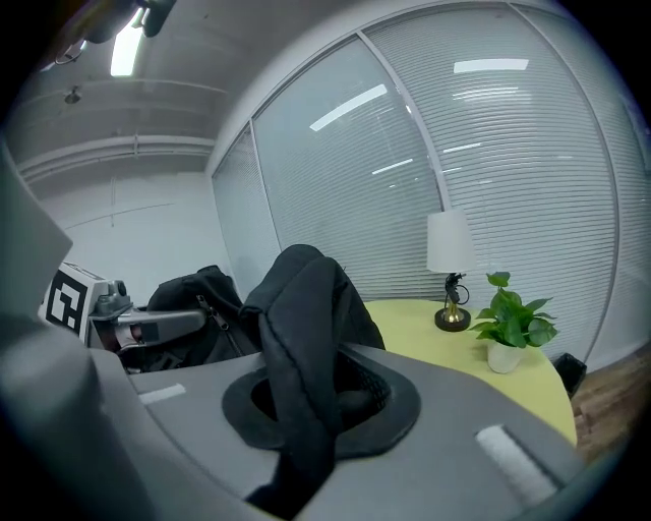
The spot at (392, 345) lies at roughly forty-three centimetres from the camera.
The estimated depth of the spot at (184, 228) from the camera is one hundred forty-six centimetres.
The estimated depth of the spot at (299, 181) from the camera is ninety centimetres.
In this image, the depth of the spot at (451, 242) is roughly thirty-four centimetres.
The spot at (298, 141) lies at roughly eighty-two centimetres from the camera.
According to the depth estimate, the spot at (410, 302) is sixty-five centimetres from the camera.
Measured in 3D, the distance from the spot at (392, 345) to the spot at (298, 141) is one hundred sixteen centimetres.
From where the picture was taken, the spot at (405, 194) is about sixty centimetres away.
